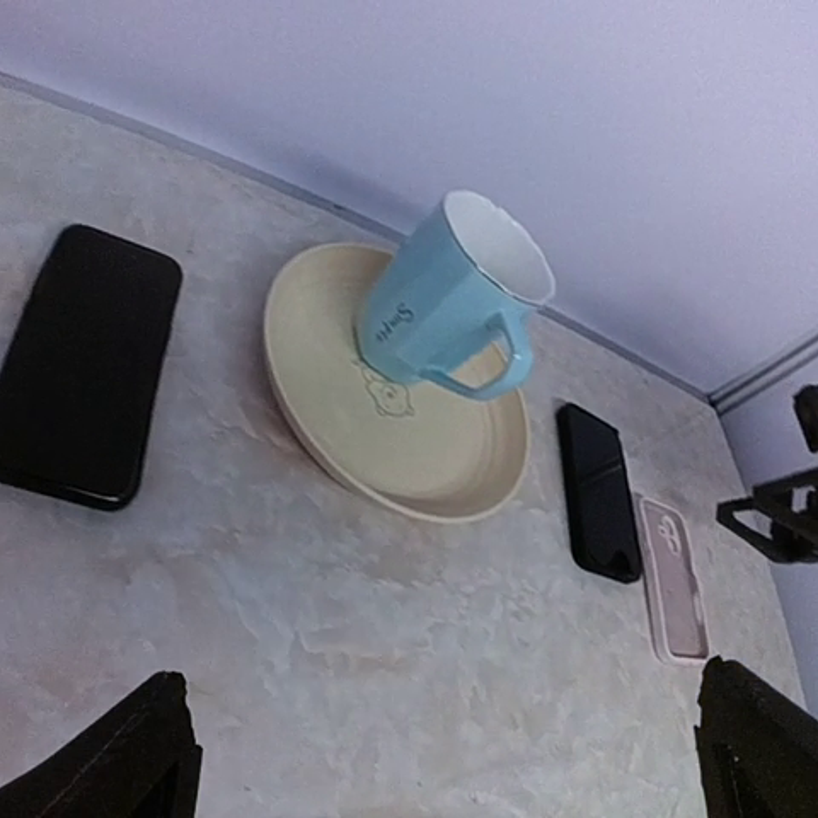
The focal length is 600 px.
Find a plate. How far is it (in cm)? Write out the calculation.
Pixel: (438, 455)
Endpoints: (277, 276), (495, 508)
Apparent size = √((495 - 277)² + (508 - 276)²) = 318 px
True size ≈ 18.8 cm
Depth = focal length × true size / apparent size = 600 × 18.8 / 318 = 35.5 cm
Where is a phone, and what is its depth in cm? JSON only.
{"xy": [67, 421], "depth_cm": 22.7}
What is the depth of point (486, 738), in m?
0.30
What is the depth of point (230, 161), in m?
0.41
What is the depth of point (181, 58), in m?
0.34
